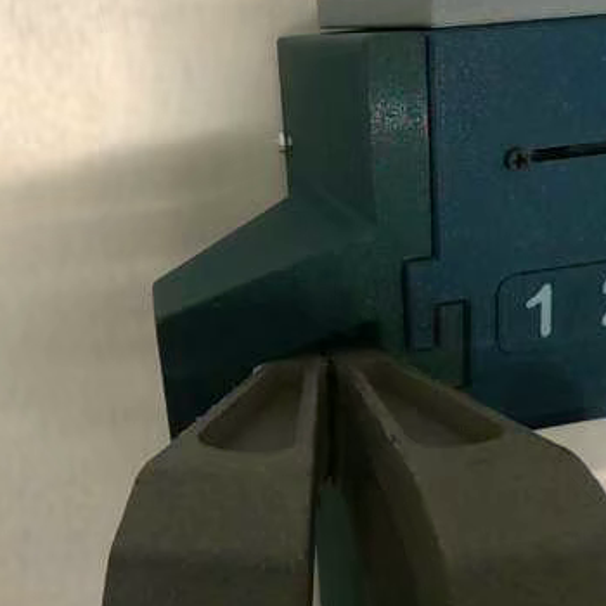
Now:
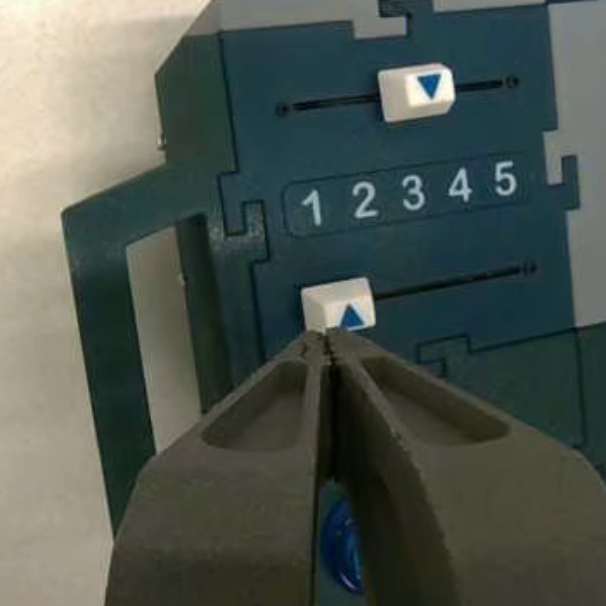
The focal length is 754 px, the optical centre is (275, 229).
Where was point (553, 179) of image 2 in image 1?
out of view
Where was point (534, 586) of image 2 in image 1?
on the gripper
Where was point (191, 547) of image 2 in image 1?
on the gripper
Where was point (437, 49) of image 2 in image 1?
out of view
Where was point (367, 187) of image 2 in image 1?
out of view
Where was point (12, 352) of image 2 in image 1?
[71, 385]
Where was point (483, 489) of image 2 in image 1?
on the gripper
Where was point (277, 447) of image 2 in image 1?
on the gripper
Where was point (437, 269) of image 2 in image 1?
out of view
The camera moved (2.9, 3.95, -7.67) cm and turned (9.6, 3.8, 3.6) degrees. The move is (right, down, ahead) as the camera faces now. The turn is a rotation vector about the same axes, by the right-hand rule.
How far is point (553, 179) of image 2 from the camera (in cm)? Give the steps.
Match in image 1: out of view, so can't triangulate
Depth by eye ~ 22.6 cm
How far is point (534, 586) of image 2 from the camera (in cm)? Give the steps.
Match in image 1: it moves with the camera, so can't triangulate
Depth by eye ~ 6.9 cm
